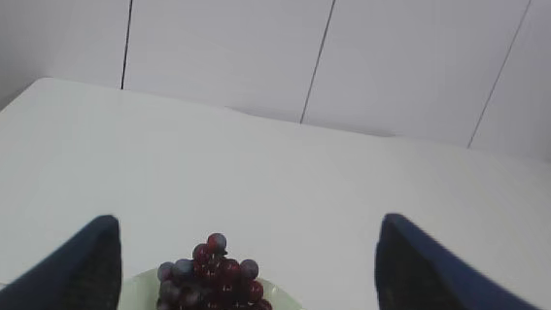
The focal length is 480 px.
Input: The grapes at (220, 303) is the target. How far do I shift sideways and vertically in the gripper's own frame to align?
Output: Left 0.020m, then down 0.204m
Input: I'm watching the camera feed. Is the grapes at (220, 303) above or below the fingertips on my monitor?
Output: Below
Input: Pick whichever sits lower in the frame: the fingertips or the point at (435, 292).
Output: The point at (435, 292)
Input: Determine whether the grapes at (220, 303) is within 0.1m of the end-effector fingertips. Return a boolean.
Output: False
